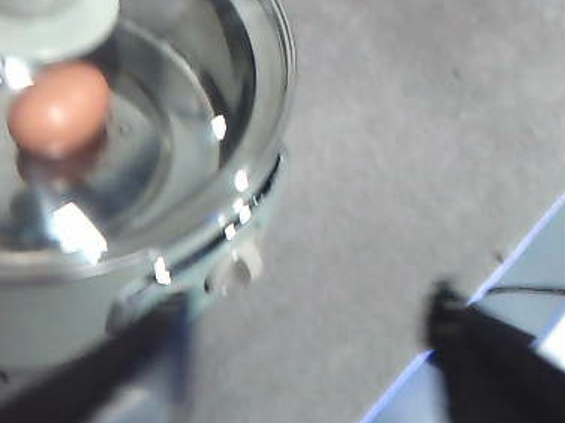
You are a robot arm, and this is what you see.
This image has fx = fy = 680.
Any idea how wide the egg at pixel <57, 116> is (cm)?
approx. 4.2 cm

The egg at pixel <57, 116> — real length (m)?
approx. 0.060 m

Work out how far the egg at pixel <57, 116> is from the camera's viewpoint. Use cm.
approx. 36.5 cm

